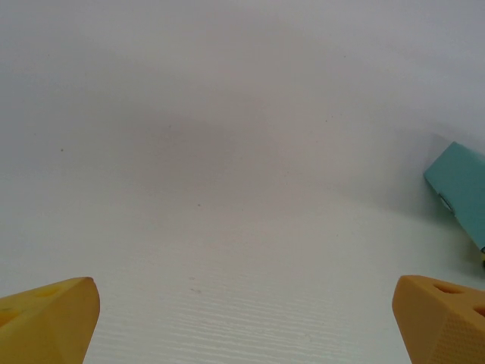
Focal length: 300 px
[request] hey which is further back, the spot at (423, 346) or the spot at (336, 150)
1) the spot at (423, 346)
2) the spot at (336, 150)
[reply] 2) the spot at (336, 150)
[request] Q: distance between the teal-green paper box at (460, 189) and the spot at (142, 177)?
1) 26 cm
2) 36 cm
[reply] 1) 26 cm
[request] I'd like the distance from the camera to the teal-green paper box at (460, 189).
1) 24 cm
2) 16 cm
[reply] 1) 24 cm
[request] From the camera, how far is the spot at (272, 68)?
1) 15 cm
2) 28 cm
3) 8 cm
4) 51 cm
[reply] 2) 28 cm
